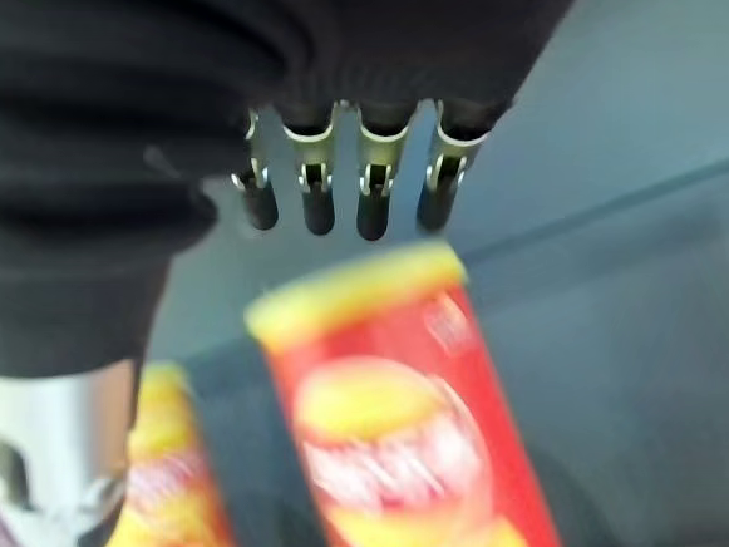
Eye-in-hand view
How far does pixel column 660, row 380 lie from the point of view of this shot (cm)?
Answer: ~26.0 centimetres
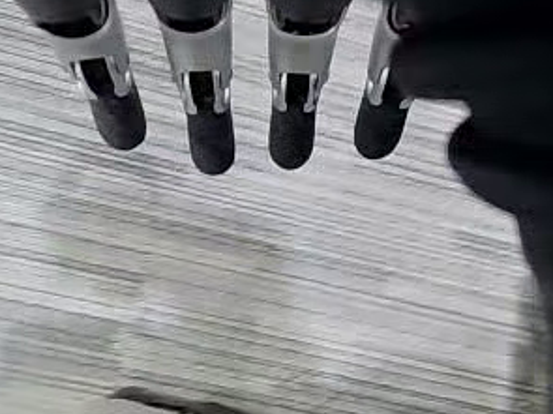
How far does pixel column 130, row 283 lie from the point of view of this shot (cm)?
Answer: ~51.8 centimetres
